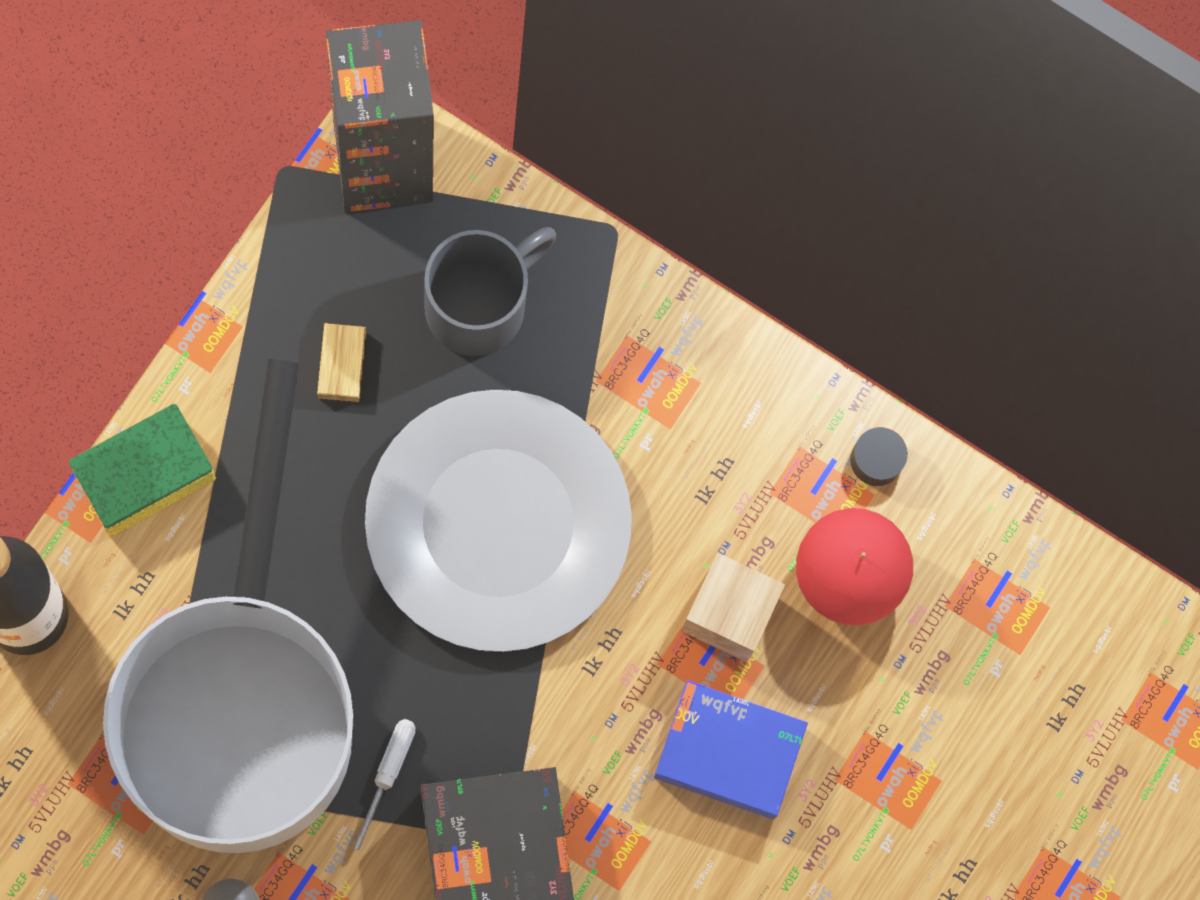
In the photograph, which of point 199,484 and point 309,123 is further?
point 309,123

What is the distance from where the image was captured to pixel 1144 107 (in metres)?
2.345

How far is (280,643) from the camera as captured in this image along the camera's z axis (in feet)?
7.580

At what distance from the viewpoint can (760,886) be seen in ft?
7.533

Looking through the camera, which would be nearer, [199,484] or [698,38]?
[199,484]

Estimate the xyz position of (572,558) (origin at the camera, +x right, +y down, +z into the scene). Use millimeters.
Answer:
(-20, 78, 2333)

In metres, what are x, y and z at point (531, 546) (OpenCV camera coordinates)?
(-0.050, 0.070, 2.336)

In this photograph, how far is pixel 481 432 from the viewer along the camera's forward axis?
234.7 cm

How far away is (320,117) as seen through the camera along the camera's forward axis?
3.353 meters

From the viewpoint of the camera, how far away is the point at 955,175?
2683 mm

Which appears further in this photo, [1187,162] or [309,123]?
[309,123]

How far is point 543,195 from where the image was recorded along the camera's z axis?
7.868 ft

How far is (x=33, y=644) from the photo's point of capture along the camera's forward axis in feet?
7.441

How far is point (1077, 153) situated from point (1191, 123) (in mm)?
179

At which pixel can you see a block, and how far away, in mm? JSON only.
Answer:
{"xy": [733, 607], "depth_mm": 2285}

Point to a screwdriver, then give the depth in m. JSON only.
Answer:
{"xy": [389, 769], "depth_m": 2.286}

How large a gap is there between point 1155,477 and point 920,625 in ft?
2.582

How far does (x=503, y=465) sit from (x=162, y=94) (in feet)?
3.735

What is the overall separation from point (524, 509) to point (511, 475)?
0.088 feet
